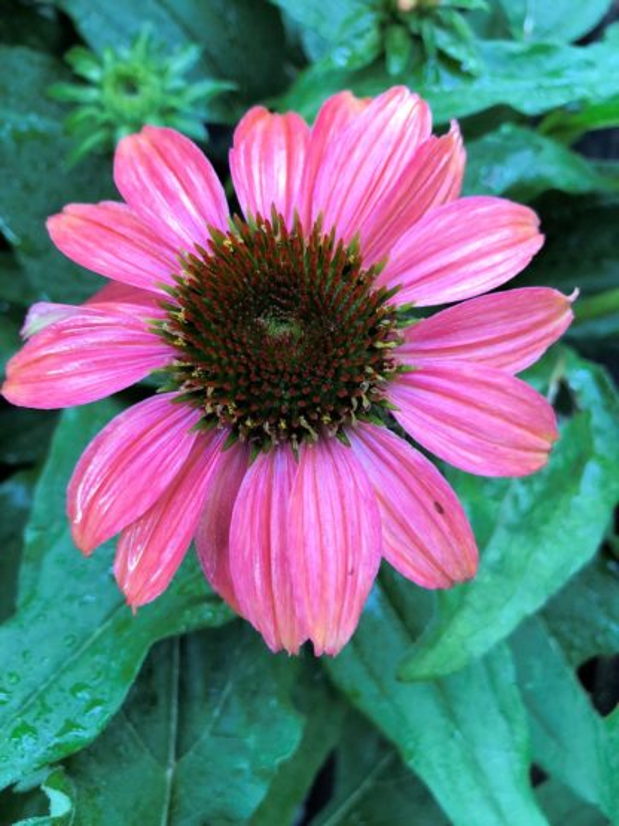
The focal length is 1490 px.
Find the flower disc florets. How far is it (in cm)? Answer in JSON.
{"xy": [280, 334], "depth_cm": 22.0}
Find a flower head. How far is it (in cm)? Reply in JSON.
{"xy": [134, 93], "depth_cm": 26.1}
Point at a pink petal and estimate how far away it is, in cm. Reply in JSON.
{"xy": [332, 542], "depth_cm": 21.0}
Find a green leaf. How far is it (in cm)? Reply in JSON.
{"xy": [195, 735], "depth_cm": 25.4}
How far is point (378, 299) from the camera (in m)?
0.221
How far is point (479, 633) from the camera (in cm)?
22.5
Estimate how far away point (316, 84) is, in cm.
26.0
